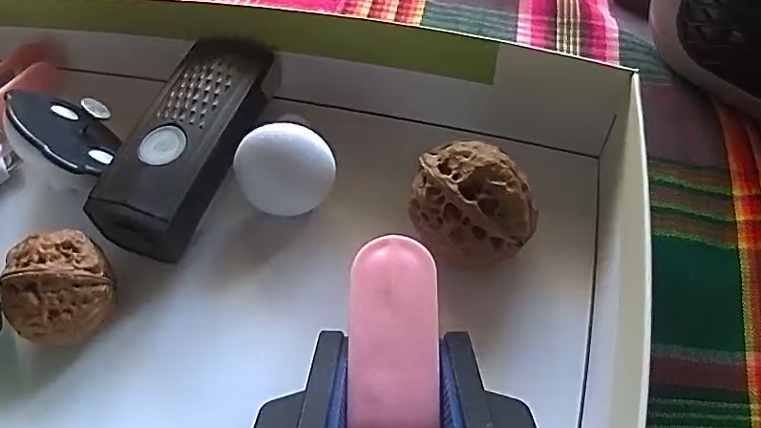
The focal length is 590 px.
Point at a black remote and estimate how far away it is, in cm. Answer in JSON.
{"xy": [150, 202], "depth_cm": 13.0}
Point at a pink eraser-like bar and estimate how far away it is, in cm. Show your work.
Pixel: (393, 279)
Endpoints: (348, 355), (438, 354)
Span in pixels = sqrt((438 - 348)^2 + (355 - 354)^2) = 90 px
Physical span: about 1.7 cm
Distance = focal length * physical span / span in pixels = 590 * 1.7 / 90 = 11.1 cm
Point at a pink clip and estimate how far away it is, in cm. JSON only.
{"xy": [28, 68], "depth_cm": 17.6}
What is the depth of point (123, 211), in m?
0.128
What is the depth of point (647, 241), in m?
0.108
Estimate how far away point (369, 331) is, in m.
0.109
